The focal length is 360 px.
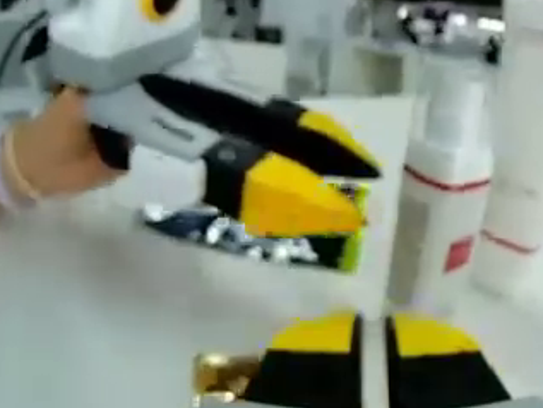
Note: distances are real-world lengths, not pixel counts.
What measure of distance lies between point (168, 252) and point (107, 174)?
6.3cm

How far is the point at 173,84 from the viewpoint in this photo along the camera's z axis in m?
0.20

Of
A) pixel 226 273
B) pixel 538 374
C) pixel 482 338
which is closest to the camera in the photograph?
pixel 538 374

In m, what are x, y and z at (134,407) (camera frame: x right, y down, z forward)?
(-0.065, 0.086, 0.132)

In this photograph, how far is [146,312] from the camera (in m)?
0.18

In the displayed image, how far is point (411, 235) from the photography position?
5.18 inches

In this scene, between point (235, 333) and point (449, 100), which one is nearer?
point (449, 100)

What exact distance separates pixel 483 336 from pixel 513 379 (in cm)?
3.2

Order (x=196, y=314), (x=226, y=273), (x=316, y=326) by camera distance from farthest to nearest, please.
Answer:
(x=226, y=273)
(x=196, y=314)
(x=316, y=326)

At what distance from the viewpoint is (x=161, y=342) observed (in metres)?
0.17

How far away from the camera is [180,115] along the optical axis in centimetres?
17.6

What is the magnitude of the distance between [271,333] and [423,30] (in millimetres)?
5143

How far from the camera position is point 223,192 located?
160 mm

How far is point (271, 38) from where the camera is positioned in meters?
4.20

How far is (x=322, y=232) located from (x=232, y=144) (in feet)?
0.18

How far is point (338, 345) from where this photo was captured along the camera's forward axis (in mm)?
94

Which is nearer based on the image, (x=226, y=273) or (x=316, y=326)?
(x=316, y=326)

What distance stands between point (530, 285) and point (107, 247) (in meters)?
0.28

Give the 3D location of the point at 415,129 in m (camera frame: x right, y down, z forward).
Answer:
(0.053, -0.027, 0.125)

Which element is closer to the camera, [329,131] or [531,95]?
[531,95]

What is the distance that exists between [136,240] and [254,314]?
0.353ft

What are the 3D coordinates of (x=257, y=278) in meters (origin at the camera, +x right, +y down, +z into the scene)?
(-0.009, 0.044, 0.213)

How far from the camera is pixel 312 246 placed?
238 millimetres
